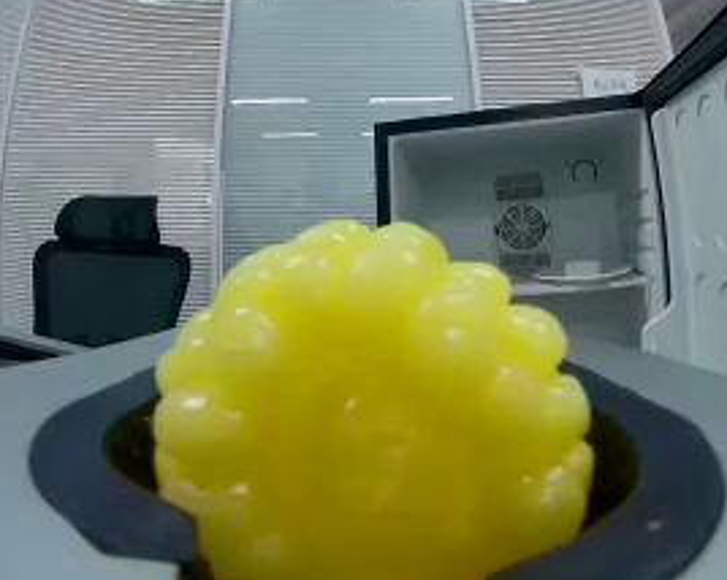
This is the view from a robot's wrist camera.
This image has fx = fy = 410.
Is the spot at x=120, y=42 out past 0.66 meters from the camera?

Yes.

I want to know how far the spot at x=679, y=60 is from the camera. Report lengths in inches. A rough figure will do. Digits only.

12

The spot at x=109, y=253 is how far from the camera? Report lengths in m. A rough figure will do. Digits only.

1.17

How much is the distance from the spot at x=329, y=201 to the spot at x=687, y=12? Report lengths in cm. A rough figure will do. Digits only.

232

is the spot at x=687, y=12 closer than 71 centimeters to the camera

No.

